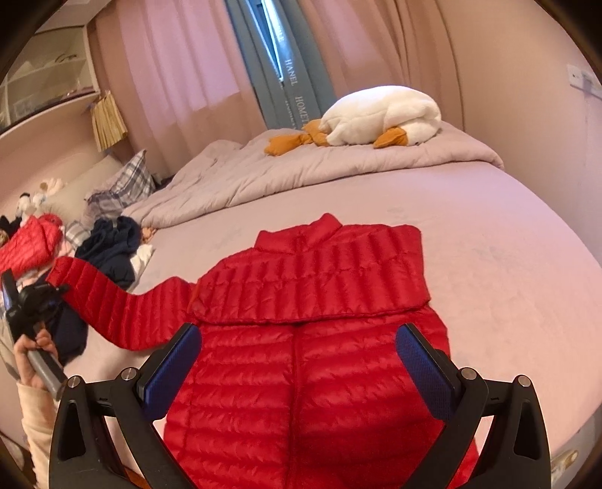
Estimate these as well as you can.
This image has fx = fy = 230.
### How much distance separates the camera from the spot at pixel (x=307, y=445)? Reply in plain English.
The spot at pixel (x=307, y=445) is at a depth of 18.9 centimeters.

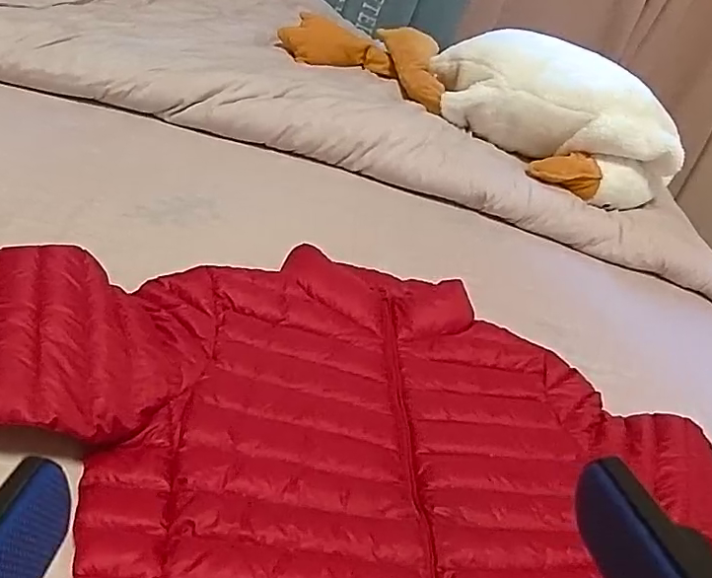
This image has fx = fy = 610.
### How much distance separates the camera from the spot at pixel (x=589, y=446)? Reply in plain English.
The spot at pixel (x=589, y=446) is at a depth of 50.0 centimeters.

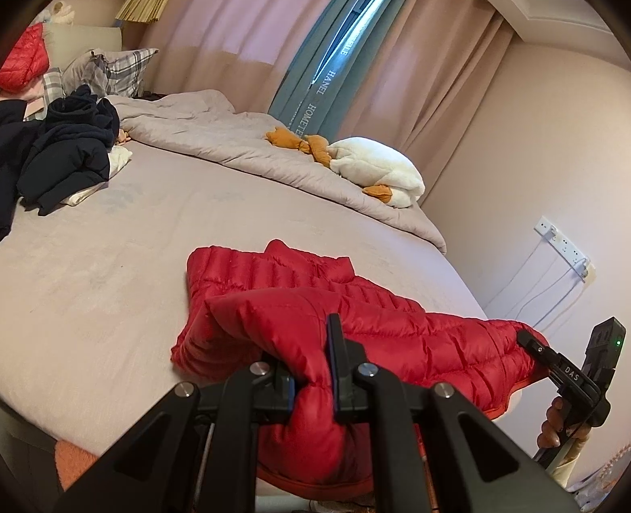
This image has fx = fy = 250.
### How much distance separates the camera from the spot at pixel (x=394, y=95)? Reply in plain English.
The spot at pixel (x=394, y=95) is at a depth of 129.8 centimeters.

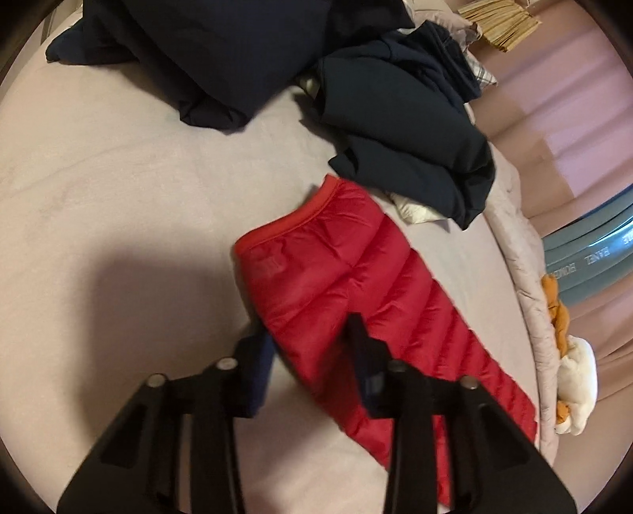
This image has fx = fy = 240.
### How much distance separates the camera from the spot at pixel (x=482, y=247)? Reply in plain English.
The spot at pixel (x=482, y=247) is at a depth of 38.8 centimeters.

